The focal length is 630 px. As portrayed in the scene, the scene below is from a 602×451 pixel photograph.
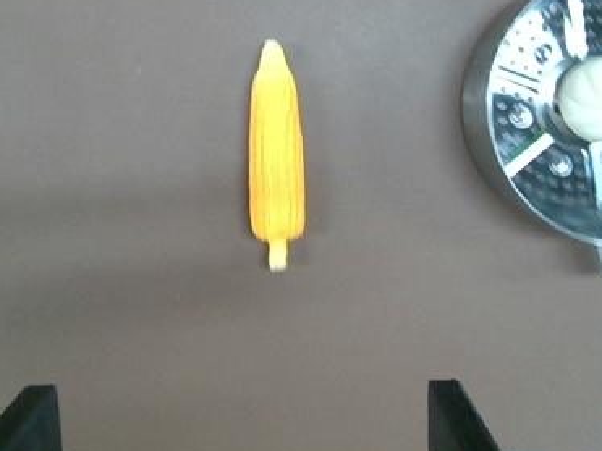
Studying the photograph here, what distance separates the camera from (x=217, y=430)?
0.64m

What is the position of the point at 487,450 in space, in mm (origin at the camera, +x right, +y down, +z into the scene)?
(35, 42, 121)

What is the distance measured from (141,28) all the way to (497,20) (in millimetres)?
324

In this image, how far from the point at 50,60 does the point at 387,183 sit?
0.34 metres

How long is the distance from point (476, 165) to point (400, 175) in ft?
0.23

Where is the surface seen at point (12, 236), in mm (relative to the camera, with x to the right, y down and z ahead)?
(-278, 11, 598)

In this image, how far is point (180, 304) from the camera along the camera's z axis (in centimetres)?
61.5

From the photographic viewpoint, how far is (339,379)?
0.63 meters

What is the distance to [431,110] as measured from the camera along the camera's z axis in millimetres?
581

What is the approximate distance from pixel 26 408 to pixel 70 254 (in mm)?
493

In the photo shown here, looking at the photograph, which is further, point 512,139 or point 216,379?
point 216,379

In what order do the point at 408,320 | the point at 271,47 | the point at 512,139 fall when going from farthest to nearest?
1. the point at 408,320
2. the point at 512,139
3. the point at 271,47

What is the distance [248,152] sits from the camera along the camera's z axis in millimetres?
586

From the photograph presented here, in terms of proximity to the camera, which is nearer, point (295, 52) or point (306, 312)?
point (295, 52)

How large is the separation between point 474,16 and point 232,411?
0.45 metres

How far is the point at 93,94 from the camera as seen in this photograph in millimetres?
572

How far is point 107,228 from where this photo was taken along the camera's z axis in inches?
23.56

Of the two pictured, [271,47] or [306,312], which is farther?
[306,312]

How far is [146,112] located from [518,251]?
37.8 centimetres

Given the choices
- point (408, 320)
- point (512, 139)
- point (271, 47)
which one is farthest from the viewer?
point (408, 320)

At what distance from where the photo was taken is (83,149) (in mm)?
583

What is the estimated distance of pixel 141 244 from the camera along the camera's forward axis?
1.976 ft

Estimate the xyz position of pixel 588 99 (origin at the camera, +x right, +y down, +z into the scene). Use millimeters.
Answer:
(253, -111, 547)
